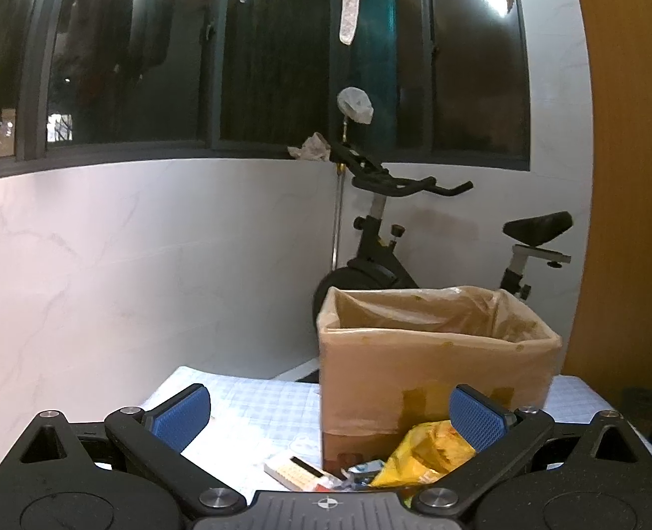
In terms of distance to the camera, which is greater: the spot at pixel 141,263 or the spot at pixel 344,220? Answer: The spot at pixel 344,220
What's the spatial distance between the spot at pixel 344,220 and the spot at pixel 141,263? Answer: 40.1in
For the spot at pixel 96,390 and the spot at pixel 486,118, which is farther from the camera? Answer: The spot at pixel 486,118
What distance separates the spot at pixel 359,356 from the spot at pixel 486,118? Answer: 55.4in
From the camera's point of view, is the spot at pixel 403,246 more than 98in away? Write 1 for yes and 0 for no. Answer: 0
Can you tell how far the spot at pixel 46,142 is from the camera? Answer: 36.7in
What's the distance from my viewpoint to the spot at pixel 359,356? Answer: 16.1in
